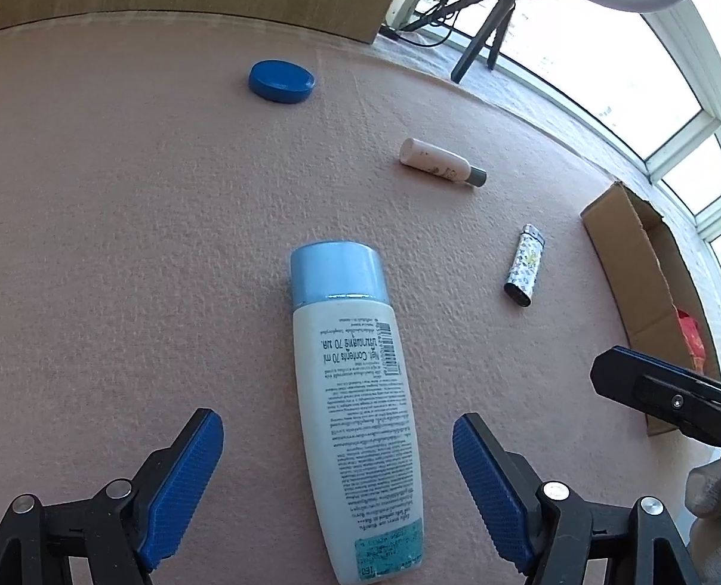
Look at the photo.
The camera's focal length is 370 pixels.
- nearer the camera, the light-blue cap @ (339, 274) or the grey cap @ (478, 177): The light-blue cap.
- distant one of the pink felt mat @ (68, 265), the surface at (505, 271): The surface at (505, 271).
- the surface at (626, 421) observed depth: 24.1 cm.
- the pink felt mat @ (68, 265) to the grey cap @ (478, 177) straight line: 27.6 cm.
